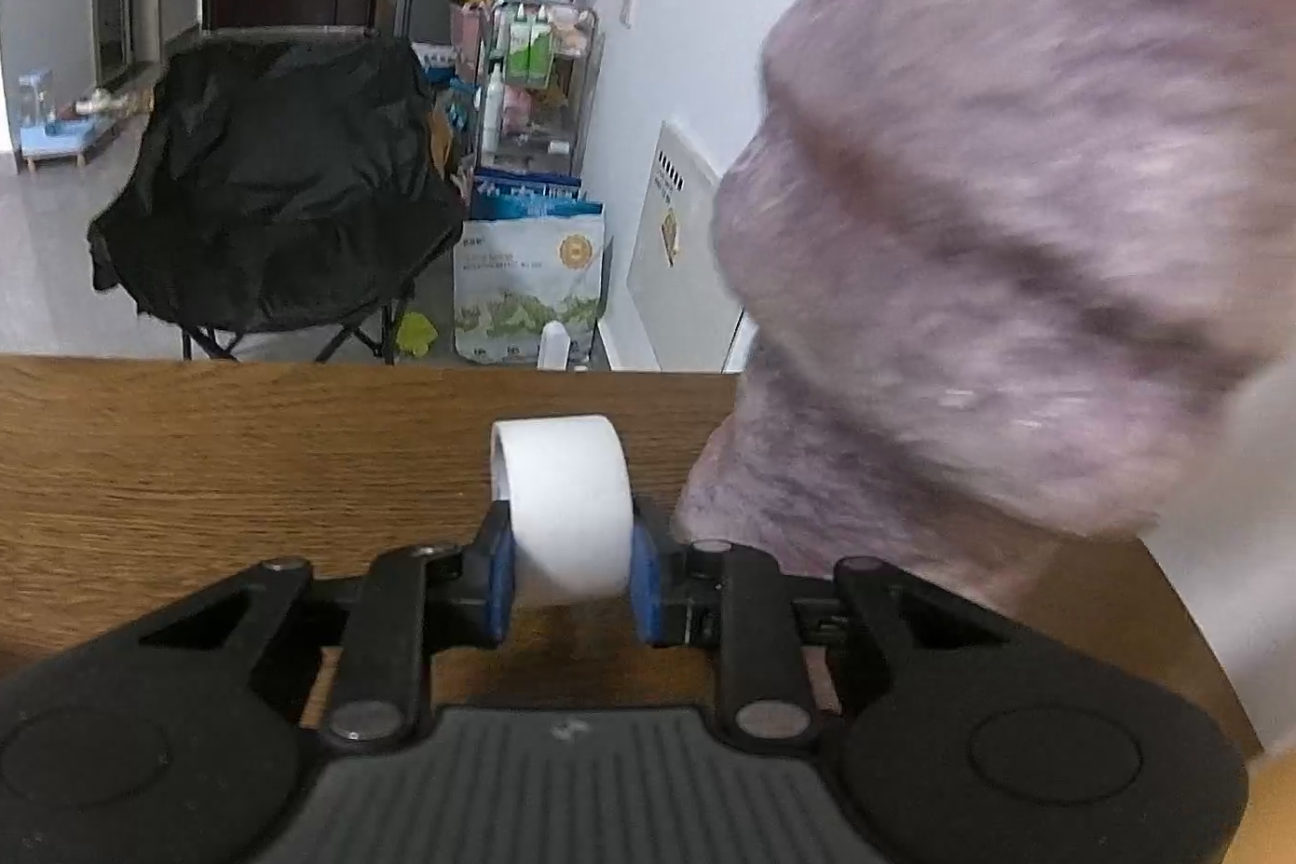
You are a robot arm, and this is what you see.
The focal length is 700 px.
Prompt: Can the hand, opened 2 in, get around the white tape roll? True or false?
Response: true

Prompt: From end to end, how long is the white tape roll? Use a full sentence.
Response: The real-world length of the white tape roll comes to approximately 1.5 in.

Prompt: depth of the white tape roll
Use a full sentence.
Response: The distance from the camera to the white tape roll comes out to 5.2 in.

